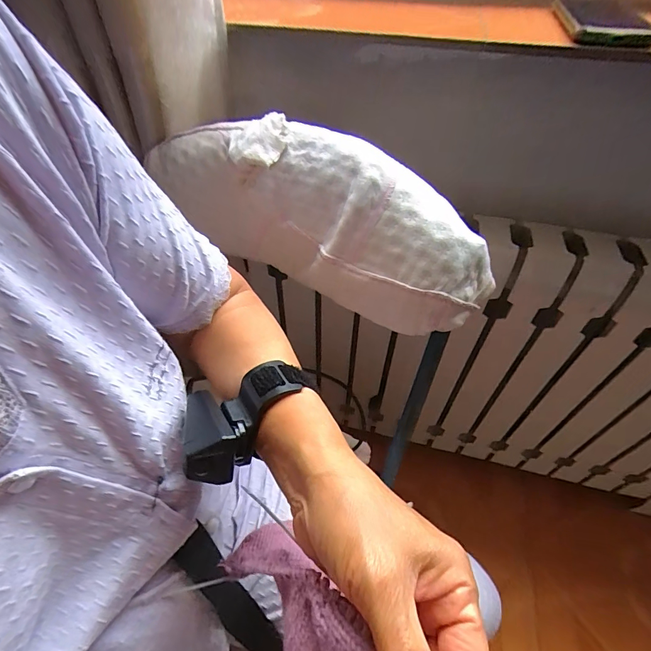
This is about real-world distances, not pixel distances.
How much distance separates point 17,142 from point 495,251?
525 mm

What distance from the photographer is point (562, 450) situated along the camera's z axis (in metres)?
0.808

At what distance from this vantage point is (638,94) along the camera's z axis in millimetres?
466

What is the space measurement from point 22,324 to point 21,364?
0.020 m

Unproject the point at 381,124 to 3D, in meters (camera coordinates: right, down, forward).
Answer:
(0.098, -0.349, 0.650)

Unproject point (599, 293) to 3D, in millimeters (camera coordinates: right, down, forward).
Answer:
(438, -51, 599)

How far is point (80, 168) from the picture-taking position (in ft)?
0.617

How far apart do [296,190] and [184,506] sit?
315mm

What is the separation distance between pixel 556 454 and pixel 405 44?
0.831 meters

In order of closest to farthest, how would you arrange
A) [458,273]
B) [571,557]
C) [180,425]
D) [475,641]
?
[475,641], [180,425], [458,273], [571,557]

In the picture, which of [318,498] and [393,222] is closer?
[318,498]

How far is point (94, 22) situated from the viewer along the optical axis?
40.5 cm

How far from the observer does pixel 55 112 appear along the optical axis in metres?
0.175

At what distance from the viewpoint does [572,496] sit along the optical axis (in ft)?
2.887

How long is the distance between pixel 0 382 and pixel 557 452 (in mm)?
952

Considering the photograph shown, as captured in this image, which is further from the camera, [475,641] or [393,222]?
[393,222]

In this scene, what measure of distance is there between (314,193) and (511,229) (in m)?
0.299

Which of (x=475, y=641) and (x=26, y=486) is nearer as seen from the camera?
(x=475, y=641)

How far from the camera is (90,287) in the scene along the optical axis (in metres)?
0.203

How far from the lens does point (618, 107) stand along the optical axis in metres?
0.498

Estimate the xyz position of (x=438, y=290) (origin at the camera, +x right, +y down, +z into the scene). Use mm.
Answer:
(108, -33, 357)

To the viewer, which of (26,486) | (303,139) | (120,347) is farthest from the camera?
(303,139)

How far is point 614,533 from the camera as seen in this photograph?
2.775ft
